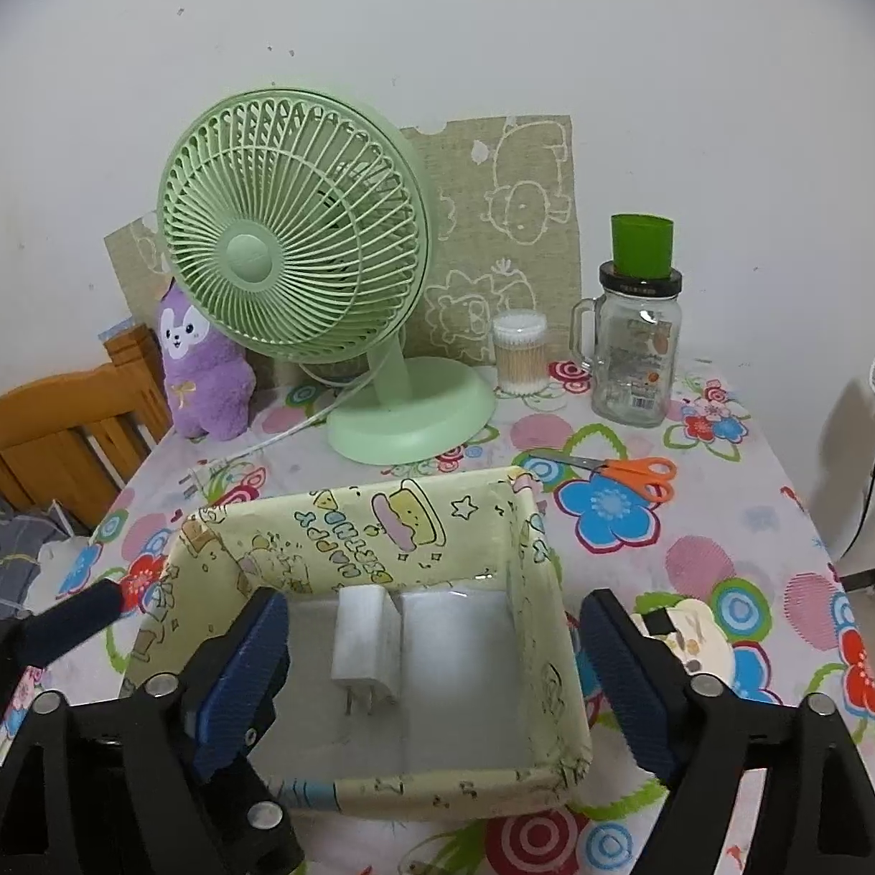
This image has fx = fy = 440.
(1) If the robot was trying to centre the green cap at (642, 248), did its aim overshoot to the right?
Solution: no
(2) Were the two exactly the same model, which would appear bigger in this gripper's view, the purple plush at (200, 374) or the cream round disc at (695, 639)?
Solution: the cream round disc
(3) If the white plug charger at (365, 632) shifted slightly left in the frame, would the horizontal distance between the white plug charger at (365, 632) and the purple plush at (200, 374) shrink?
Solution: yes
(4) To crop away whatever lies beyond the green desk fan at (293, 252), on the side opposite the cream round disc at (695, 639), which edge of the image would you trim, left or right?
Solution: left
